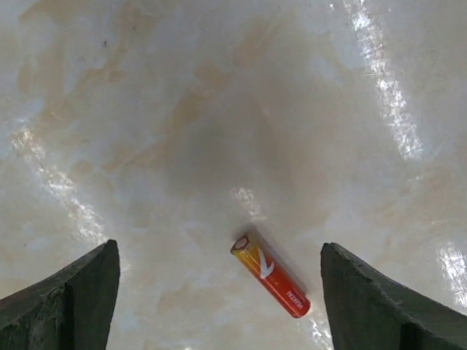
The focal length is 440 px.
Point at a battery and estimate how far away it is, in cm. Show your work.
Position in the image: (261, 264)
Endpoints: (238, 239), (307, 312)
Apparent size = sqrt((307 - 238)^2 + (312 - 239)^2) = 100 px
Physical size: about 4.4 cm
Depth = focal length * physical size / apparent size = 440 * 4.4 / 100 = 19.4 cm
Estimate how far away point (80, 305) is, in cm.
10.8
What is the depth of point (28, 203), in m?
0.18
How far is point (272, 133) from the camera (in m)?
0.16
